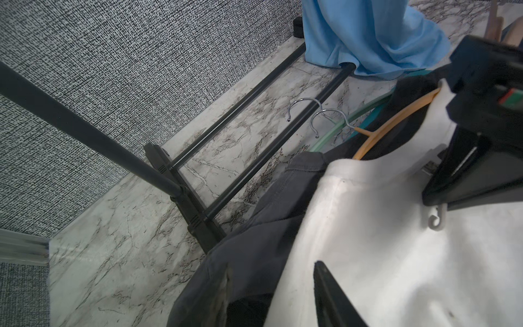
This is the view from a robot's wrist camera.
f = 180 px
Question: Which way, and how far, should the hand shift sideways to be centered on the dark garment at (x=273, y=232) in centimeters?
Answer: right: 0.5 centimetres

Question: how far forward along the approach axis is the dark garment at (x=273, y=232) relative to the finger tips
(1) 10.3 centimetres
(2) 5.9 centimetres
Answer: 2

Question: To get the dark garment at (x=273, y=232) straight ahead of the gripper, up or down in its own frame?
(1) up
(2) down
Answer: 2

